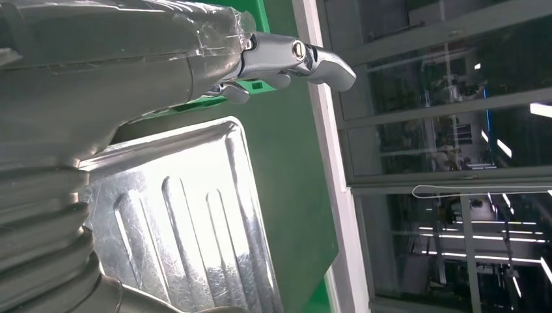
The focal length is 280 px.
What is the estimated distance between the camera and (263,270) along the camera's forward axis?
34.8 cm

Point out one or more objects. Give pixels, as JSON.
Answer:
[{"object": "tray", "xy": [189, 222]}]

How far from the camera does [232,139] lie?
0.306 metres
